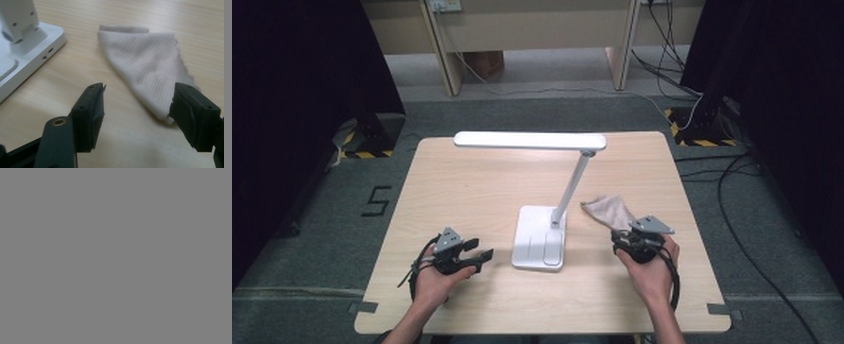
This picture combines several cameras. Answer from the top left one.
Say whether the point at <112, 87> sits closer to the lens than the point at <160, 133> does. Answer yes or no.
no
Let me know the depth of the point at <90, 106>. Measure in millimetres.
The point at <90, 106> sits about 74 millimetres away.
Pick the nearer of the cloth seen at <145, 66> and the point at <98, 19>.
It's the cloth seen at <145, 66>.
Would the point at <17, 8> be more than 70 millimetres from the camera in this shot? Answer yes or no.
yes
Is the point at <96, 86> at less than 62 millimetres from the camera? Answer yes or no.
no
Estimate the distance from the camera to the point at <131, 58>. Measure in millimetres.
It's roughly 187 millimetres from the lens.
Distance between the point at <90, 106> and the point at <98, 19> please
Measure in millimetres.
Around 225 millimetres, point to point.
